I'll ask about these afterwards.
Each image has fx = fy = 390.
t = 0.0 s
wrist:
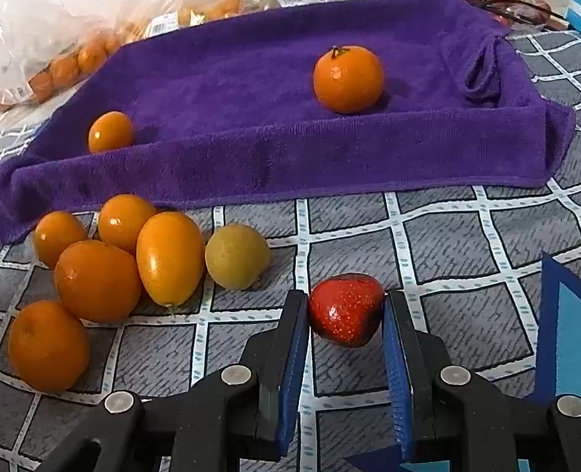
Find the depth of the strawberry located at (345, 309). 10.6cm or so.
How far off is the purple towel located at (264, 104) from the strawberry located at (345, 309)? Around 18.3cm, point to point.
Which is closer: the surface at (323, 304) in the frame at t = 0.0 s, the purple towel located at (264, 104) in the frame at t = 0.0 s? the surface at (323, 304) in the frame at t = 0.0 s
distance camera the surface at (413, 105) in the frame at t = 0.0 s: It's about 21.4cm away.
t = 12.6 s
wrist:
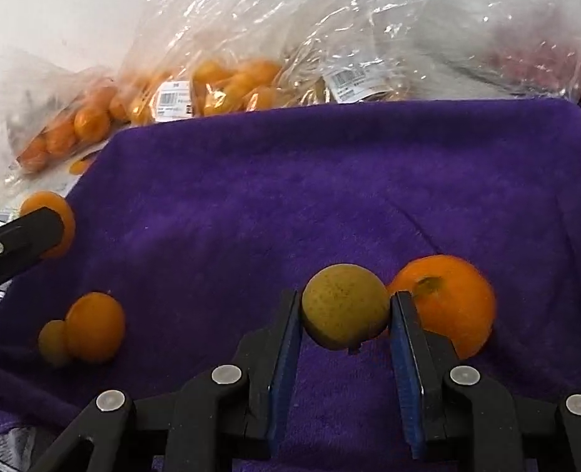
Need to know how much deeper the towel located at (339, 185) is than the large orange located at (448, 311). By about 10.1cm.
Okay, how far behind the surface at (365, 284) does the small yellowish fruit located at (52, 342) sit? About 5.9cm.
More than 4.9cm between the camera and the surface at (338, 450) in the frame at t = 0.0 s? yes
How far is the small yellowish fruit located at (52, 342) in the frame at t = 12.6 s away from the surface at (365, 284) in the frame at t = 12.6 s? Somewhere around 16.2cm.
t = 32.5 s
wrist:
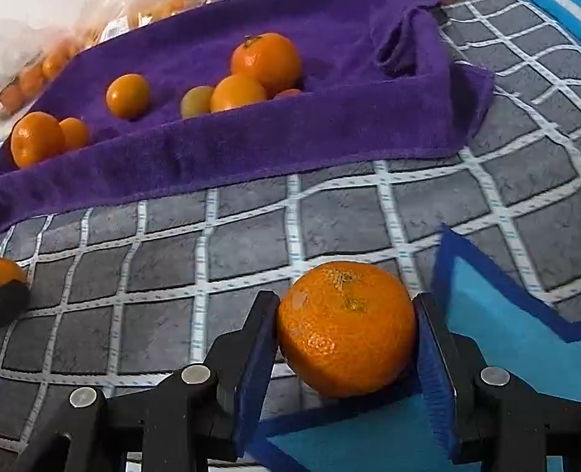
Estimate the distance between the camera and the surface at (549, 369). I'd estimate 9.6cm.
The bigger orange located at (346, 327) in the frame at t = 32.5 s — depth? About 9.7cm from the camera.
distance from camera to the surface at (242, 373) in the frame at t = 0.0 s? The surface at (242, 373) in the frame at t = 0.0 s sits about 8.0cm away.
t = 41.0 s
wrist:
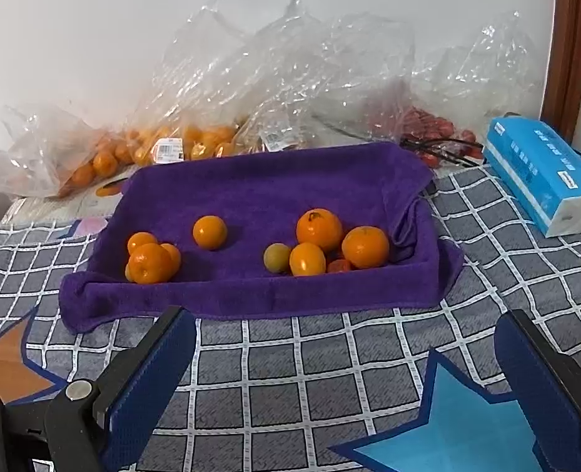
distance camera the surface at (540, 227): 33.5cm or so.
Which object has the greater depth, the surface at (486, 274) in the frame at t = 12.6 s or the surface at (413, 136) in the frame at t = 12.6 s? The surface at (413, 136) in the frame at t = 12.6 s is more distant.
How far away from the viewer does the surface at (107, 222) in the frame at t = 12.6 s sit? That's 24.0cm.
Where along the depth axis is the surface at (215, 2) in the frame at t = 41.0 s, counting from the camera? 48.1cm from the camera.
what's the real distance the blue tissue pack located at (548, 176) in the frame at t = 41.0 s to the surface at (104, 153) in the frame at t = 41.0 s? About 59.1cm apart.
